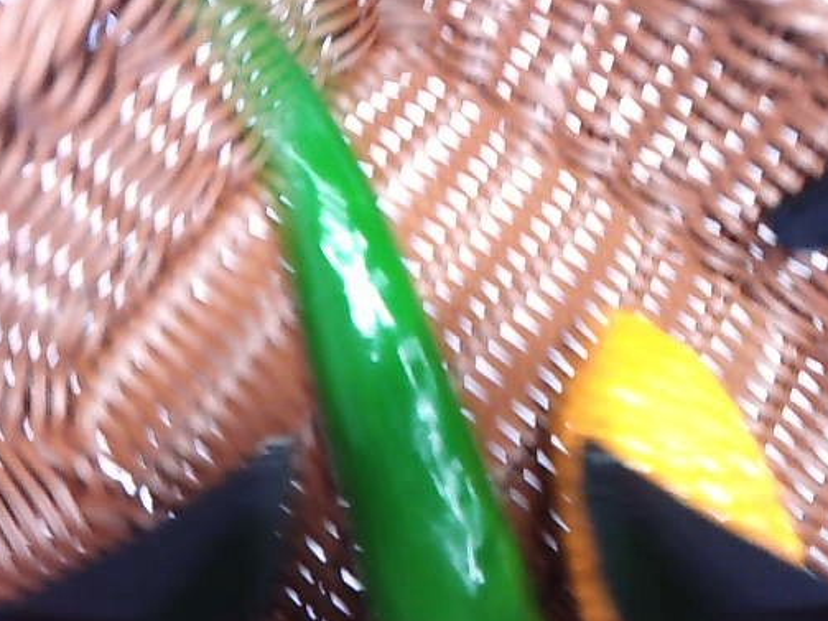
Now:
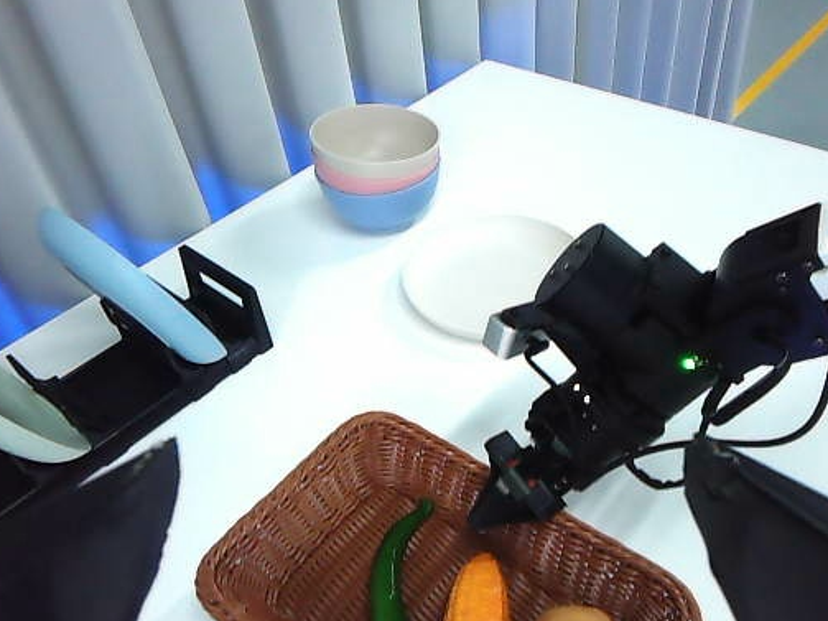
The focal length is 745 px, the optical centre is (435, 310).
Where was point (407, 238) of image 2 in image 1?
out of view
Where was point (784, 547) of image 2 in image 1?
on the gripper
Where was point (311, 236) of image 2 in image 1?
out of view
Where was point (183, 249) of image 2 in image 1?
out of view
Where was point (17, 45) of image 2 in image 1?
out of view
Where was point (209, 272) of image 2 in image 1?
out of view
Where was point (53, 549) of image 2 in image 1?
on the gripper
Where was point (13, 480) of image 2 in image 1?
out of view
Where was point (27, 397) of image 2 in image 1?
out of view
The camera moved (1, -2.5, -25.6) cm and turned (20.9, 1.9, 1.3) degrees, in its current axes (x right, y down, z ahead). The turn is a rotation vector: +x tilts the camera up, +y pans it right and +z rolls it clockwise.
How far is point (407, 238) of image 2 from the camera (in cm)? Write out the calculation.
Same point in image 1: out of view, so can't triangulate
Depth by eye ≈ 89.9 cm
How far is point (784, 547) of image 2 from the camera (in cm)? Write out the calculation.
Same point in image 1: it moves with the camera, so can't triangulate
Depth by eye ≈ 10.2 cm
